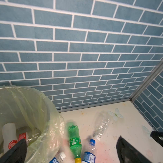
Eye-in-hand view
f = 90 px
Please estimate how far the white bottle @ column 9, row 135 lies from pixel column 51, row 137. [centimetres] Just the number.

26.2

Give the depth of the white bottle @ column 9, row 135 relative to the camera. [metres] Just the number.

0.337

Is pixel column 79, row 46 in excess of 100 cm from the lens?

No

